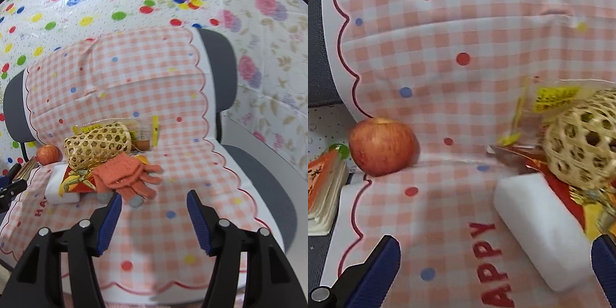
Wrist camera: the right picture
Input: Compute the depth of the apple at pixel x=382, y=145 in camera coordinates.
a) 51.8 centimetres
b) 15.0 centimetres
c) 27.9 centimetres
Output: c
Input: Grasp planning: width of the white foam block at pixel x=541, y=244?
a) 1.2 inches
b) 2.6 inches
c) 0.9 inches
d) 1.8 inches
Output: d
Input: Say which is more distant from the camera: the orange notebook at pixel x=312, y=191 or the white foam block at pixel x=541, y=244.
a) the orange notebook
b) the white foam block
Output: a
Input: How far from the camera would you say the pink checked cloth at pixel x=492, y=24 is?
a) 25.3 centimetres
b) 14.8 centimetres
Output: a
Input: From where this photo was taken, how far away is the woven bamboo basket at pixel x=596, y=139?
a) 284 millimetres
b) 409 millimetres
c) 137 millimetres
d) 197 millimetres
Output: d
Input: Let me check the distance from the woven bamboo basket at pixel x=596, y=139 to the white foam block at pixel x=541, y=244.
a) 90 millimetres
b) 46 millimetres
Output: a
